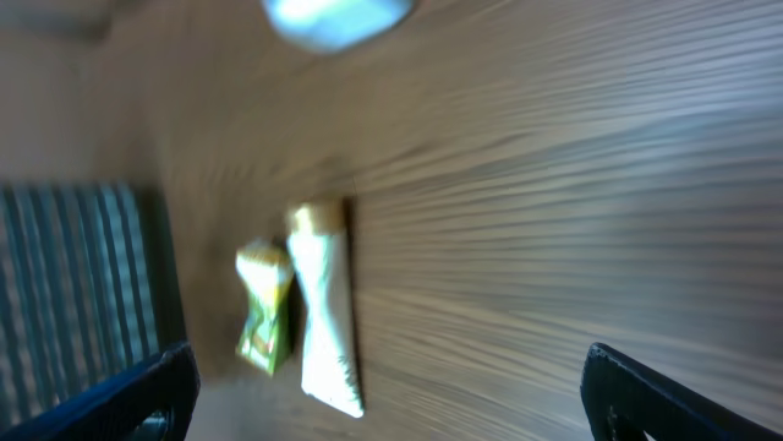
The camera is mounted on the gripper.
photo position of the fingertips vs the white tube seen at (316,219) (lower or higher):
lower
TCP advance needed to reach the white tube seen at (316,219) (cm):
22.9
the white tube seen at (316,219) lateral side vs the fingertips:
left
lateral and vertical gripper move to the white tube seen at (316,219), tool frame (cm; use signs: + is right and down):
-6.1, 6.7
